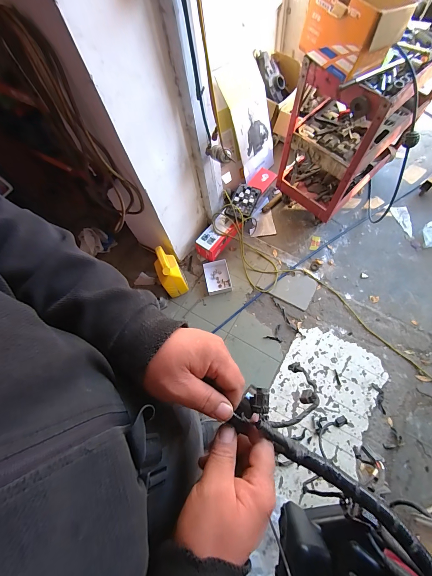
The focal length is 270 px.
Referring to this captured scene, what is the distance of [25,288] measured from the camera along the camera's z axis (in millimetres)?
293

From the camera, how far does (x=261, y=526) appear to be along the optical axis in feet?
0.84

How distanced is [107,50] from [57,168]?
38.45 inches

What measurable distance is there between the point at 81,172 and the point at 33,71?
373mm

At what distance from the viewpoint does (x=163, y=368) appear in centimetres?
28.1

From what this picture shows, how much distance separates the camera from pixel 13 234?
0.30m

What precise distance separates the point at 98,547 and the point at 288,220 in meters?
1.70

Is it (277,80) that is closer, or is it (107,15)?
(107,15)

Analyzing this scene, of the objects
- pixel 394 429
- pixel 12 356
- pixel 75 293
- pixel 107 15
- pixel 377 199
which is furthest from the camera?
pixel 377 199

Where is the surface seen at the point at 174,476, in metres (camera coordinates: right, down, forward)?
(-0.042, 0.199, 0.301)

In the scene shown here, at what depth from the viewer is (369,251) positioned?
155.2 centimetres

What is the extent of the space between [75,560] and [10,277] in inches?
9.46

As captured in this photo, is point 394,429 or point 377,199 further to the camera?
point 377,199

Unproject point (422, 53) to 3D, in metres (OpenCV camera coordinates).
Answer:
(0.776, -0.882, 0.957)

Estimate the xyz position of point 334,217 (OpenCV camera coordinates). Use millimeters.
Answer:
(742, -442, 1653)

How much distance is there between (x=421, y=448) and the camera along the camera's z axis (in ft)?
3.88

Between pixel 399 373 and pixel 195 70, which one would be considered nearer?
pixel 195 70

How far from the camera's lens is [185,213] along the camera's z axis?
1352 mm

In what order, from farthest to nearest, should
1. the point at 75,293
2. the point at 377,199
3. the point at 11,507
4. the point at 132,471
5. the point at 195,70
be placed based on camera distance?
the point at 377,199 → the point at 195,70 → the point at 75,293 → the point at 132,471 → the point at 11,507

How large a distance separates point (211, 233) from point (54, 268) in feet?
4.16

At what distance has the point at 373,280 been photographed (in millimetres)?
1494

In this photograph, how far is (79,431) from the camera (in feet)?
0.70

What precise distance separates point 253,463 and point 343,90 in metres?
1.21
